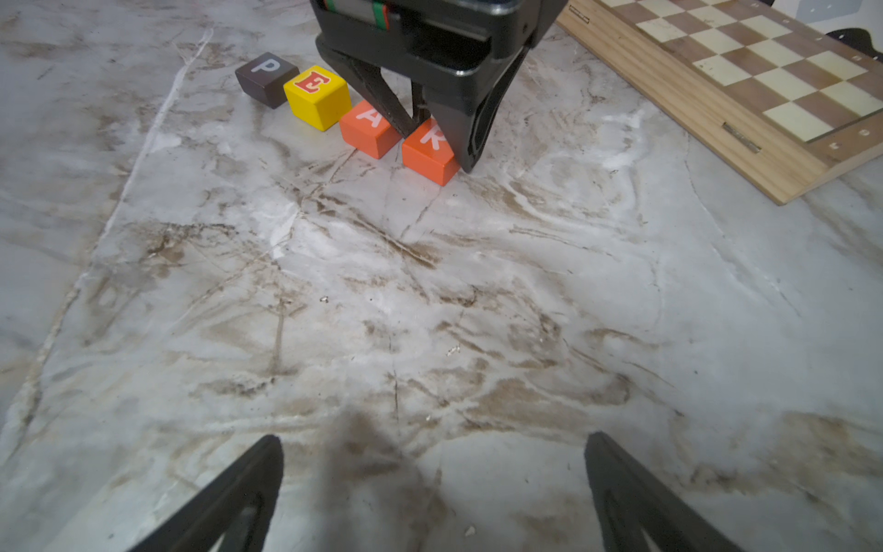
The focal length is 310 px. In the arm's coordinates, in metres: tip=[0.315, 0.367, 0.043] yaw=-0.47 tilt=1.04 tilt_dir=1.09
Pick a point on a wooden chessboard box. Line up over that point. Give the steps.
Wooden chessboard box: at (774, 93)
Where the gripper would land: (435, 458)
Gap right in the image ≈ 0.201 m
Gap up in the image ≈ 0.177 m
Image right, in the arm's axes = (cos(yaw), sin(yaw)) = (cos(-0.47), sin(-0.47)) = (0.892, -0.453)
Image up, in the arm's axes = (-sin(yaw), cos(yaw)) = (0.453, 0.892)
Move = gap right · image right + gap up · image up = 0.201 · (0.892, -0.453) + 0.177 · (0.453, 0.892) = (0.259, 0.067) m
Goal = tip + move = (0.315, 0.367) + (0.259, 0.067) = (0.574, 0.434) m
Length of the move = √(0.259² + 0.067²) = 0.268 m
Lined up before the move (within 0.02 m)? 0.268 ≥ 0.02, so no
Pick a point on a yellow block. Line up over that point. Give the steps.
Yellow block: at (317, 90)
Where the gripper would land: (435, 458)
Gap right in the image ≈ -0.075 m
Gap up in the image ≈ 0.184 m
Image right, in the arm's axes = (cos(yaw), sin(yaw)) = (cos(-0.47), sin(-0.47)) = (0.892, -0.453)
Image up, in the arm's axes = (-sin(yaw), cos(yaw)) = (0.453, 0.892)
Move = gap right · image right + gap up · image up = -0.075 · (0.892, -0.453) + 0.184 · (0.453, 0.892) = (0.016, 0.198) m
Goal = tip + move = (0.315, 0.367) + (0.016, 0.198) = (0.331, 0.565) m
Length of the move = √(0.016² + 0.198²) = 0.199 m
Lined up before the move (within 0.02 m)? 0.199 ≥ 0.02, so no
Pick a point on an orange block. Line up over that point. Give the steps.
Orange block: at (427, 154)
Where the gripper would land: (435, 458)
Gap right in the image ≈ -0.005 m
Gap up in the image ≈ 0.139 m
Image right, in the arm's axes = (cos(yaw), sin(yaw)) = (cos(-0.47), sin(-0.47)) = (0.892, -0.453)
Image up, in the arm's axes = (-sin(yaw), cos(yaw)) = (0.453, 0.892)
Move = gap right · image right + gap up · image up = -0.005 · (0.892, -0.453) + 0.139 · (0.453, 0.892) = (0.059, 0.126) m
Goal = tip + move = (0.315, 0.367) + (0.059, 0.126) = (0.374, 0.493) m
Length of the move = √(0.059² + 0.126²) = 0.139 m
Lined up before the move (within 0.02 m)? 0.139 ≥ 0.02, so no
